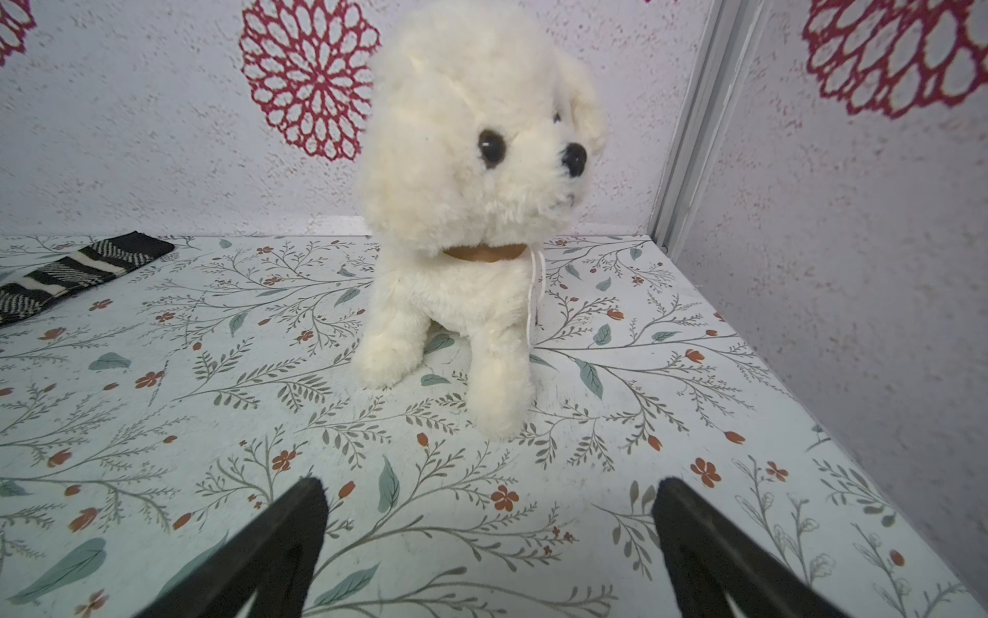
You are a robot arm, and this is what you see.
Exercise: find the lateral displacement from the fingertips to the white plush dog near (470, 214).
Roughly 10 mm to the left for the white plush dog near (470, 214).

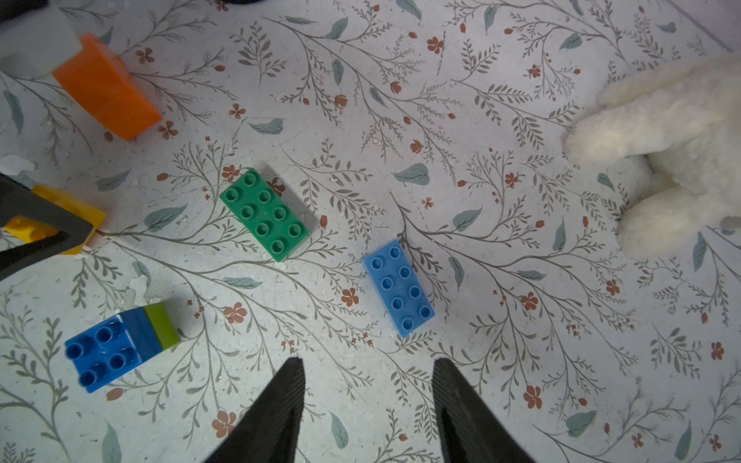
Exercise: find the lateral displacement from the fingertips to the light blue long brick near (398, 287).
Roughly 23 mm to the right for the light blue long brick near (398, 287).

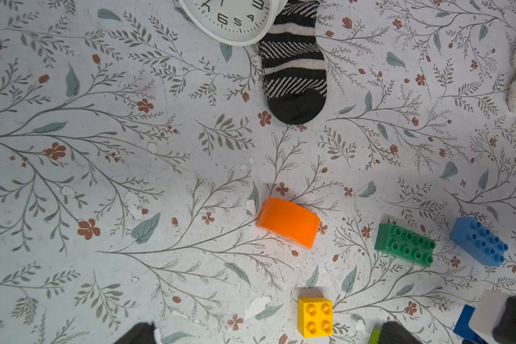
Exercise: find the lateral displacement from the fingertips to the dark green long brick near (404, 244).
Roughly 154 mm to the right for the dark green long brick near (404, 244).

